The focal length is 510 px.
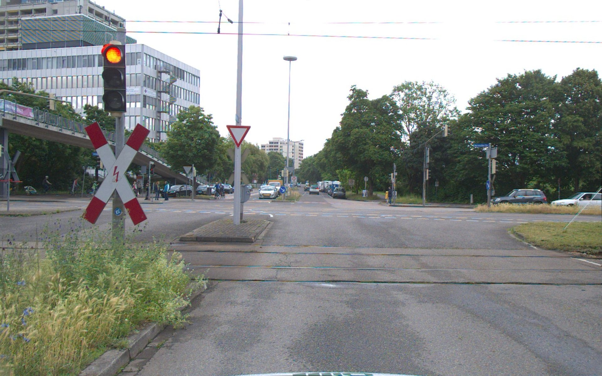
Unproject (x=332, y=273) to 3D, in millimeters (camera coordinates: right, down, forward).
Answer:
(476, 1504, 9022)

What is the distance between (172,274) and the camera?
597 centimetres

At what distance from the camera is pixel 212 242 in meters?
13.4

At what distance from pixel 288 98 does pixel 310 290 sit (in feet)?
153

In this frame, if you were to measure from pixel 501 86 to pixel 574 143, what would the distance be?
1024 centimetres

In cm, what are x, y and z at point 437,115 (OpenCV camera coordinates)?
(1811, -915, 6953)

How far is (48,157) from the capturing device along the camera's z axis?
59596 mm

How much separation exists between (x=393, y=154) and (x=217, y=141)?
29.2 meters

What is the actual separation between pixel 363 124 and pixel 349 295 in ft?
201

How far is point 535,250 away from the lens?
1305 cm

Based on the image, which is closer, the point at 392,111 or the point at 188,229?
the point at 188,229

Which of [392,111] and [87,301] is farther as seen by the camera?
[392,111]

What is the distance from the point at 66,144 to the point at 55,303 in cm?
4697

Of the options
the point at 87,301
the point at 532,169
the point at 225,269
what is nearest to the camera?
the point at 87,301

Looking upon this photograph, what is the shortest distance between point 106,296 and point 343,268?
17.8ft

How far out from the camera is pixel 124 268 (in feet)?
19.4

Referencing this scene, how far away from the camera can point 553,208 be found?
1235 inches

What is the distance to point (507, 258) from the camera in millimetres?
11224

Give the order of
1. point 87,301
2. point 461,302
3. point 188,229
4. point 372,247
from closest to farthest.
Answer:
point 87,301 < point 461,302 < point 372,247 < point 188,229

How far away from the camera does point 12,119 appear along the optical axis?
3523 centimetres

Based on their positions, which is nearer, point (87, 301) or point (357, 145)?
point (87, 301)

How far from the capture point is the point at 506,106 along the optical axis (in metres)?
53.2

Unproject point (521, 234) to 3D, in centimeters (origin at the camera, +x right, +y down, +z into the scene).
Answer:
(670, 146, 1576)
